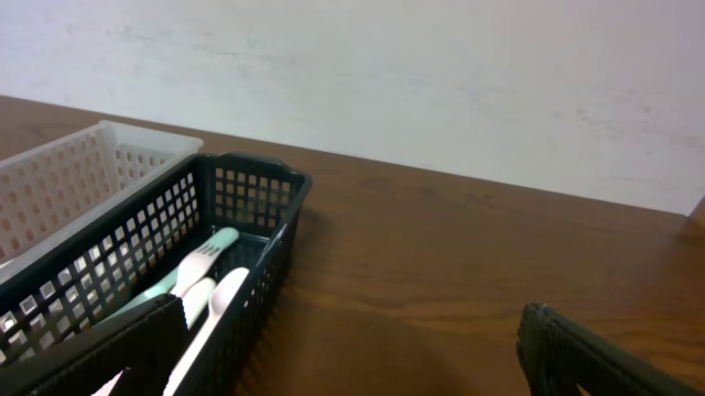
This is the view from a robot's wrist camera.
Ignoring left-right and up-down, how far ahead of the fingers along the gripper's pointing direction is the dark basket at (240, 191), in centimeters? Just the number.
=> 27.0
What's the lateral misalignment of the dark basket relative to the jaws, in centimeters? Just the number. Count right as positive.
=> -11.5
